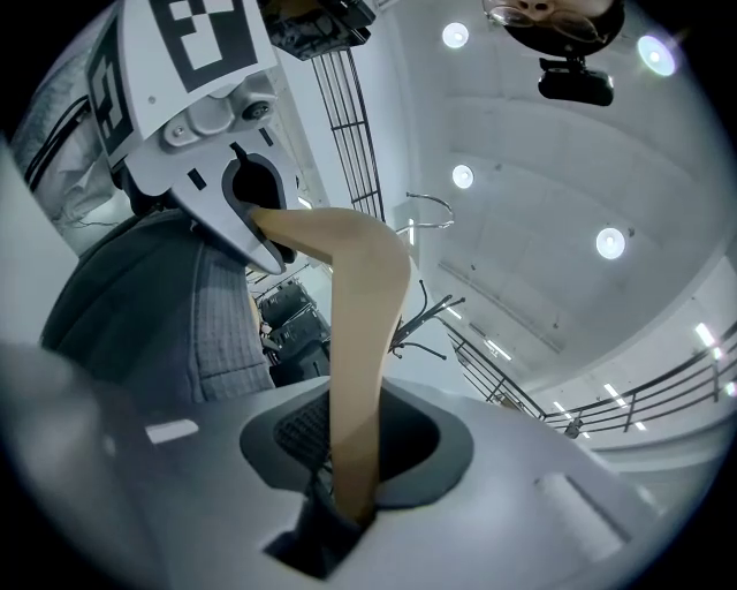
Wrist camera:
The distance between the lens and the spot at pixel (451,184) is 3.89 meters.
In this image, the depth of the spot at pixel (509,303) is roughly 4.53 meters.
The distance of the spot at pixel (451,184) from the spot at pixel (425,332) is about 3.85 meters.
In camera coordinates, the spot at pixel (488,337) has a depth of 5.52 meters.
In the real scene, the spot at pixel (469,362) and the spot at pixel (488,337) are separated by 2.73 meters, point to point.
